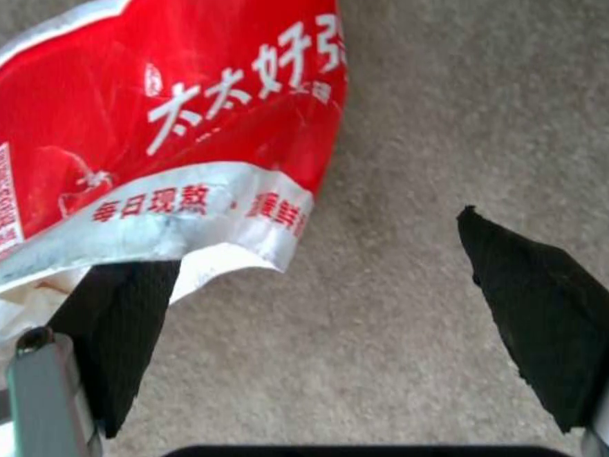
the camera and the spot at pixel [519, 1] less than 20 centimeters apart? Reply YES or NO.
YES.
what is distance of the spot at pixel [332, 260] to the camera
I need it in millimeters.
About 168 millimeters.
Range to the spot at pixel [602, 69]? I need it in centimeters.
About 14.3 centimeters.
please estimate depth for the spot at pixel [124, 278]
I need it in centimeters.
About 8.4 centimeters.
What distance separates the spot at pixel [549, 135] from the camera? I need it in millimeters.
About 150 millimeters.
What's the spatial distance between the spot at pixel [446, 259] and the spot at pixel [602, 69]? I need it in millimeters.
About 86 millimeters.
